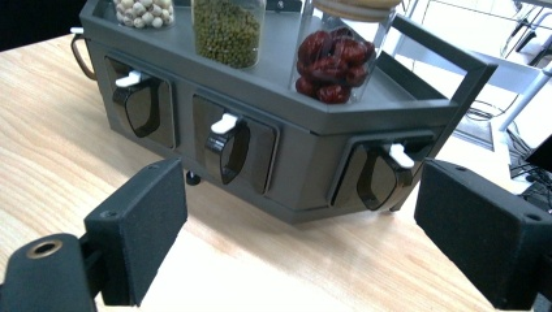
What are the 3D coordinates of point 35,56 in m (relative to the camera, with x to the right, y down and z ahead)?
(-0.405, -0.168, 0.475)

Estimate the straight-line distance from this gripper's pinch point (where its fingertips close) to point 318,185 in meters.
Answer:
0.139

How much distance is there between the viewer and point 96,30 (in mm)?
260

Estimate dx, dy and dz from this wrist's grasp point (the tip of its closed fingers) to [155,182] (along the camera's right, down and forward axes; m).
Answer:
(-0.042, 0.001, -0.034)

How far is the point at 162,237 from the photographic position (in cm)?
8.3

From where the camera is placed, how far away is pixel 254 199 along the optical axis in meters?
0.282

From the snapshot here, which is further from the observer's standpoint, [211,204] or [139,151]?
[139,151]

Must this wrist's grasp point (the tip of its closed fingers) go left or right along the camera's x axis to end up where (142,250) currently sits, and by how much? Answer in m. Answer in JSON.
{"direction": "left", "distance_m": 0.042}

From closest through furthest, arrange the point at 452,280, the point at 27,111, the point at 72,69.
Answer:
the point at 452,280, the point at 27,111, the point at 72,69

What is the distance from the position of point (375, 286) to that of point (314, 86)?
194mm

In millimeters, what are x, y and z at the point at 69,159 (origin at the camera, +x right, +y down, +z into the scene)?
(-238, 4, 326)

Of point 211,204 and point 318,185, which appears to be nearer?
point 318,185

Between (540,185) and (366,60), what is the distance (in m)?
1.679

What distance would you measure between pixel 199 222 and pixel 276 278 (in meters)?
0.095

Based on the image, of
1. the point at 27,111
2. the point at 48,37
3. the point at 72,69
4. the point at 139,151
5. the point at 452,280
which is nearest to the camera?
the point at 452,280

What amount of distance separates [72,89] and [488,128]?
6.784ft

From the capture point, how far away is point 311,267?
270 mm

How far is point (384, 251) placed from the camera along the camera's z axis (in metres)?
0.293

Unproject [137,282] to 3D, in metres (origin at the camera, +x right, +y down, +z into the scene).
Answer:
(-0.034, 0.031, 0.069)

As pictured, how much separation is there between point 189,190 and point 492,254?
289 millimetres

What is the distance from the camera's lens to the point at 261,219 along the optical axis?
301 millimetres

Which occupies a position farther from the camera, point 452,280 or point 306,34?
point 452,280

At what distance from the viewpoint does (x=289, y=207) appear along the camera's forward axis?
264mm

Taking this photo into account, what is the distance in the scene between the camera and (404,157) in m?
0.223

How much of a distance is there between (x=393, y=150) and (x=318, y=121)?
0.074 metres

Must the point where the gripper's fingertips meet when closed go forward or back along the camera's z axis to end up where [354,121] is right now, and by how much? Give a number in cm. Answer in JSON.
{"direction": "forward", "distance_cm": 9.3}

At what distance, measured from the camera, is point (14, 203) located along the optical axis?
278 millimetres
